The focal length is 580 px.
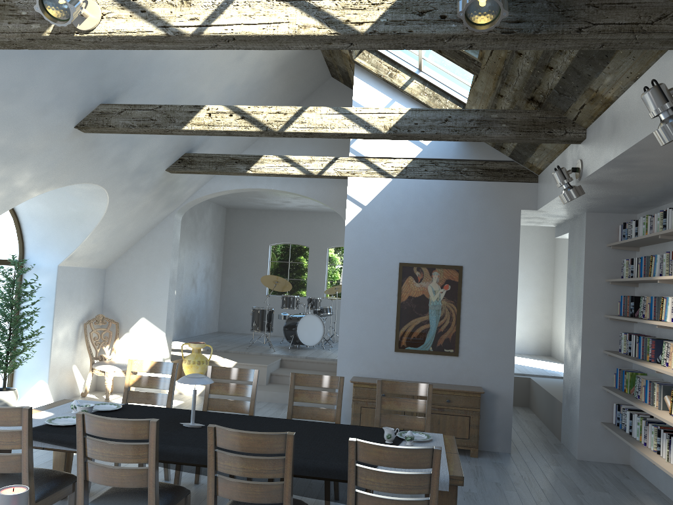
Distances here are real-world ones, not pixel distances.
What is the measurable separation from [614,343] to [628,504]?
1.88m

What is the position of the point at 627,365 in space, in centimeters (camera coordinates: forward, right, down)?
(646, 323, 126)

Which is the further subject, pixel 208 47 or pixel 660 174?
pixel 660 174

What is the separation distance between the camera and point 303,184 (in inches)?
332

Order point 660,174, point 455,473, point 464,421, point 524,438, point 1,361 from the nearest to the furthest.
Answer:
point 455,473, point 660,174, point 464,421, point 1,361, point 524,438

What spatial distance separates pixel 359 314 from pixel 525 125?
302cm

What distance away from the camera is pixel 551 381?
9073mm

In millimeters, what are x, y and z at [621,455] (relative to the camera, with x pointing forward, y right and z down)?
(6414, 3135, 2231)

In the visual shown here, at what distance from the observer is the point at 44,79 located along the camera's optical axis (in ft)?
15.4

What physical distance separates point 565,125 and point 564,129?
0.13ft

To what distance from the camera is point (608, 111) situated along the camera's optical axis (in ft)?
13.9

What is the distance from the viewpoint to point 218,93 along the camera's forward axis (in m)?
6.71

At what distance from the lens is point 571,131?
4.81 m

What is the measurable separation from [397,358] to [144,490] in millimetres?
3882

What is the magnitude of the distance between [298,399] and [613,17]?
3.61 m

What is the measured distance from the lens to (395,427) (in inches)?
190

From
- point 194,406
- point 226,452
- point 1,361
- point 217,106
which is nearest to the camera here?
point 226,452

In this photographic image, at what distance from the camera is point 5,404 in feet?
22.3

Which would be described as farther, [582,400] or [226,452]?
[582,400]

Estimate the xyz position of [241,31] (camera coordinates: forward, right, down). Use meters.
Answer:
(3.17, -0.52, -1.20)

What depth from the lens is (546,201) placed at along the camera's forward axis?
623 centimetres

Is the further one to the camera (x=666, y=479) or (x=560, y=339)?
(x=560, y=339)

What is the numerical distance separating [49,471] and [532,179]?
5.57 m
